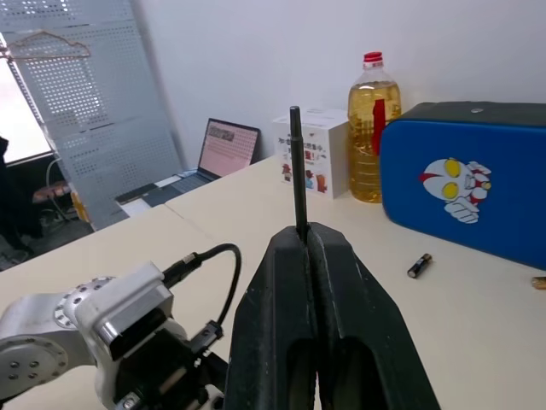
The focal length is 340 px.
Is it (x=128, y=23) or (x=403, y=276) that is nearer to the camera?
(x=403, y=276)

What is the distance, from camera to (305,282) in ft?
0.23

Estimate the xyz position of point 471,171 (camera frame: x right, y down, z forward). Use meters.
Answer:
(0.270, -0.043, 0.445)

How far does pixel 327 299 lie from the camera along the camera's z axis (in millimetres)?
66

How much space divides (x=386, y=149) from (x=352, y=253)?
48.6 centimetres

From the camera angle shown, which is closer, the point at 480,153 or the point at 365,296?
the point at 365,296

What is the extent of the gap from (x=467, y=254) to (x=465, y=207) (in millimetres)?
70

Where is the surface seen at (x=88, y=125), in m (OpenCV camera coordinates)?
(-0.754, -0.323, 1.382)

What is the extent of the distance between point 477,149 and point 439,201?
92 millimetres

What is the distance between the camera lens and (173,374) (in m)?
0.21

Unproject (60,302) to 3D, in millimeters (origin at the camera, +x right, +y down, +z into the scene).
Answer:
(-168, 80, 268)

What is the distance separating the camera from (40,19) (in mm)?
1171

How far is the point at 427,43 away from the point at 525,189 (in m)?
0.29

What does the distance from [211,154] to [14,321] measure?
1.01 meters

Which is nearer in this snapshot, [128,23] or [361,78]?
[361,78]

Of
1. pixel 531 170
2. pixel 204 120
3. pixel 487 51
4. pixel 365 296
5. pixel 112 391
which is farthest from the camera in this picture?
pixel 204 120

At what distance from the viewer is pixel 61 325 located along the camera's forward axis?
9.77 inches

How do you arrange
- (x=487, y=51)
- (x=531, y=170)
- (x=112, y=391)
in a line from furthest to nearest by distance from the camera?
(x=487, y=51), (x=531, y=170), (x=112, y=391)

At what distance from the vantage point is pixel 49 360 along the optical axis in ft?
0.82

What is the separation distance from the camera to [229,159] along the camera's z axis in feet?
3.69

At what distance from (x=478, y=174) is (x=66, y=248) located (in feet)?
2.41

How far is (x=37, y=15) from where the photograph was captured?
1.16 metres

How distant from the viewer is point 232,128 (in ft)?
3.69
